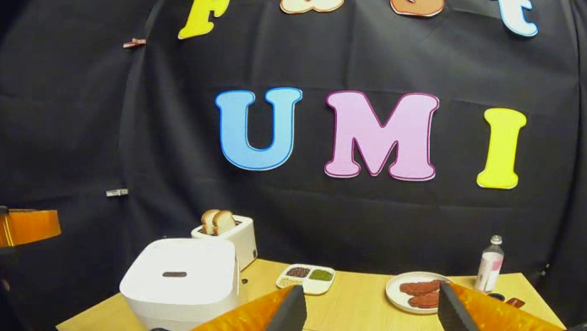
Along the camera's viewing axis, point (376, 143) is 0.820 m out.
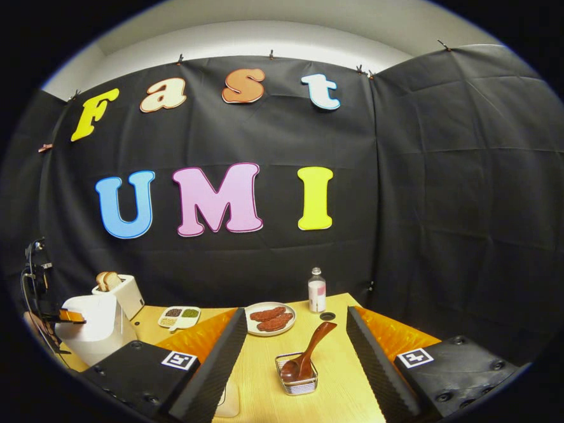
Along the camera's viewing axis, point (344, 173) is 0.940 m out.
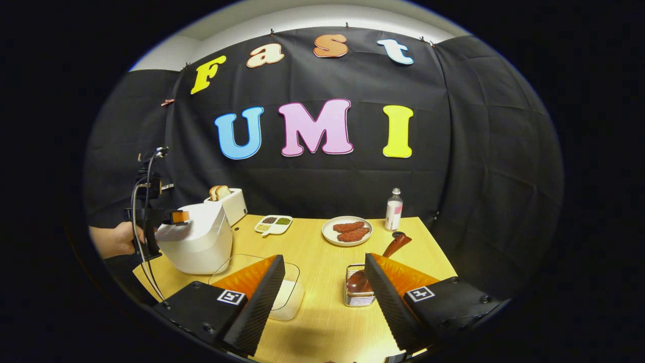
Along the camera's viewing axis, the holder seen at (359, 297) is 0.253 m out.
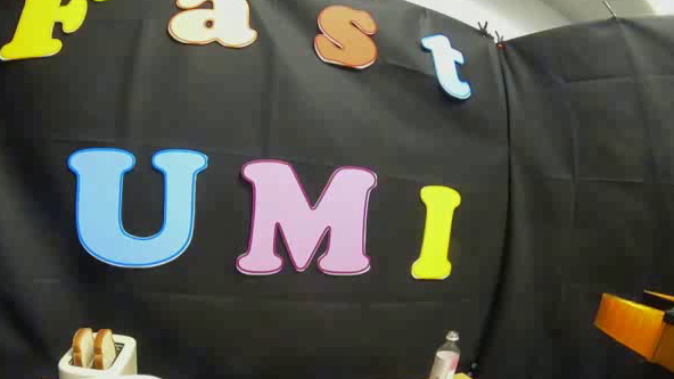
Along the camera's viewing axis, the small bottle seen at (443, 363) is 0.775 m out.
